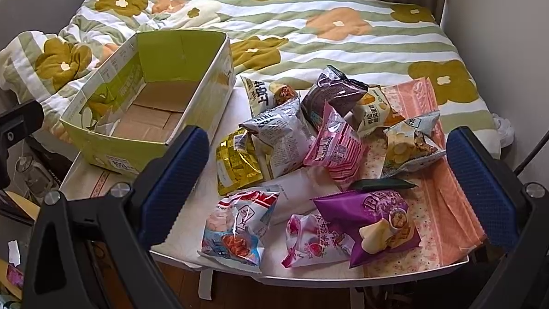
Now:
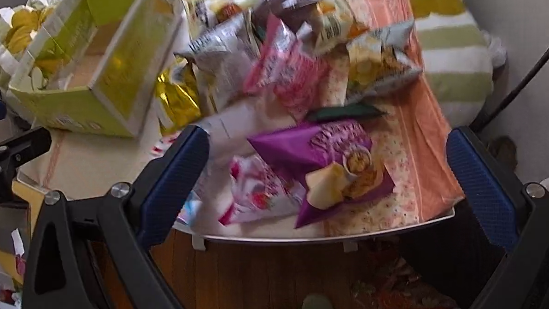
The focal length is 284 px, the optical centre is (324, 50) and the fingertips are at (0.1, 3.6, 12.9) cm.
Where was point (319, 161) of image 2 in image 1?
[369, 218]
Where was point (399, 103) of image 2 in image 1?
[424, 178]
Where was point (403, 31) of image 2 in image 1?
[431, 121]
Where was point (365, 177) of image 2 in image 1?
[402, 231]
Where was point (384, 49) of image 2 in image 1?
[416, 135]
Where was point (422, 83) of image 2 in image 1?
[444, 162]
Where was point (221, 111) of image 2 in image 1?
[277, 178]
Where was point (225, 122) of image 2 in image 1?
[284, 188]
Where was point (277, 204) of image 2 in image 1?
[327, 253]
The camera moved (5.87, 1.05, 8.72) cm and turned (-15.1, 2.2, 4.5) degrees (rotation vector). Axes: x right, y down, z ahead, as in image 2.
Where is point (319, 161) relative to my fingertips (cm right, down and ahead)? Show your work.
In image 1: (369, 218)
Lens distortion: too large to triangulate
Depth by eye ~ 24.5 cm
Right of the camera ~ -0.5 cm
Down from the camera ~ 10.1 cm
Offset = (right, down, depth) - fingertips = (-0.5, 10.1, 24.5) - (0.1, 3.6, 12.9) = (-0.6, 6.5, 11.6) cm
If I closed now, would that point be between the fingertips? no
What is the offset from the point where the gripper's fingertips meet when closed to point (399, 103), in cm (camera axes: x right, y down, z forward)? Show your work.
In image 1: (424, 178)
Lens distortion: too large to triangulate
Depth by eye ~ 36.8 cm
Right of the camera ~ 10.0 cm
Down from the camera ~ 7.2 cm
Offset = (right, down, depth) - fingertips = (10.0, 7.2, 36.8) - (0.1, 3.6, 12.9) = (9.9, 3.6, 23.9) cm
If I closed now, would that point be between the fingertips? no
